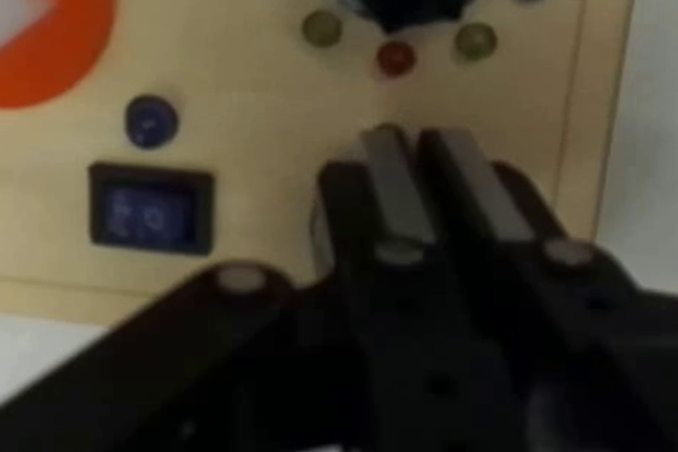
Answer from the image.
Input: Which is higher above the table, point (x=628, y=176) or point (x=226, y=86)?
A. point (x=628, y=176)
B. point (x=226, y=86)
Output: B
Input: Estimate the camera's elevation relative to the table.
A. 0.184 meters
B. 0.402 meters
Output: A
